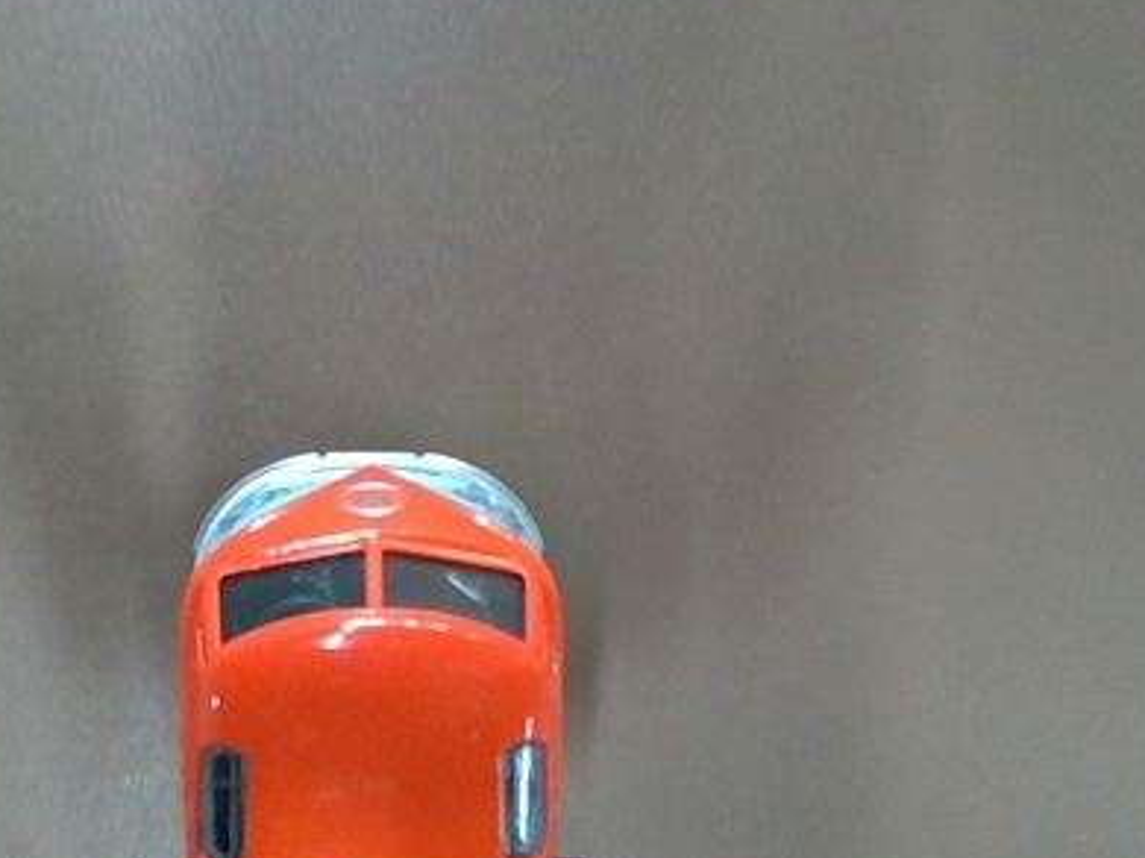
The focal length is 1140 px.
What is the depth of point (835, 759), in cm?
18.0
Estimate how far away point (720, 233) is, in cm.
16.4
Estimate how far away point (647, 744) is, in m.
0.177
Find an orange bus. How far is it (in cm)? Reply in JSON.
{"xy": [374, 715], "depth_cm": 12.6}
